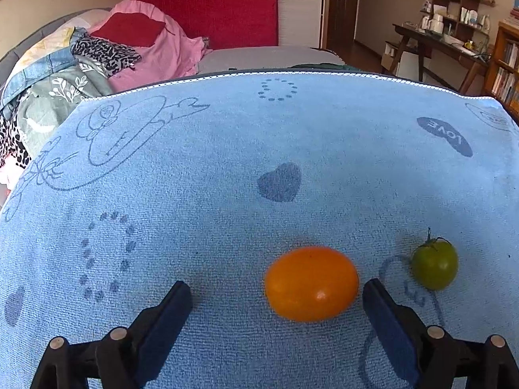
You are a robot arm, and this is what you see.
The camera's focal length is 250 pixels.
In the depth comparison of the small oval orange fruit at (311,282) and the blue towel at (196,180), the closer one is the small oval orange fruit.
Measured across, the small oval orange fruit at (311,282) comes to 0.043 metres.
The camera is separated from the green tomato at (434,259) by 0.112 metres.
